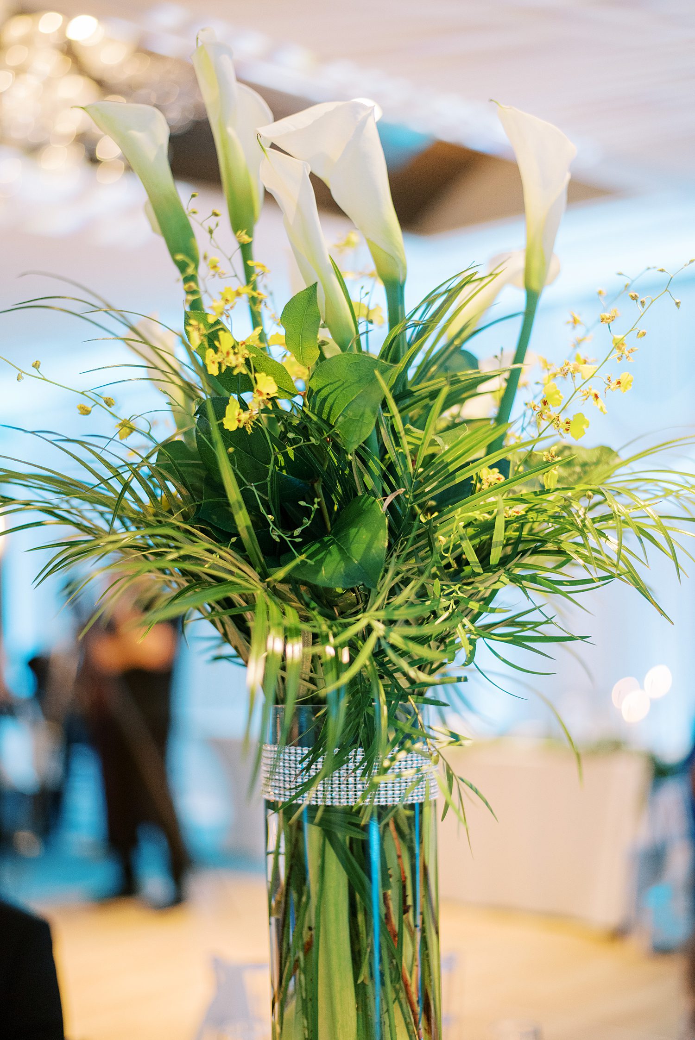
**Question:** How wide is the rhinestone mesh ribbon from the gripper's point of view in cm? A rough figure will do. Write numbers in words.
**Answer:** three centimetres

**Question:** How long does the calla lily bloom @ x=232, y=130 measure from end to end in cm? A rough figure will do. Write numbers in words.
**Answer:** fourteen centimetres

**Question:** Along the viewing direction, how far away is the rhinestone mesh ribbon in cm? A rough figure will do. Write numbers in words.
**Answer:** ninety-one centimetres

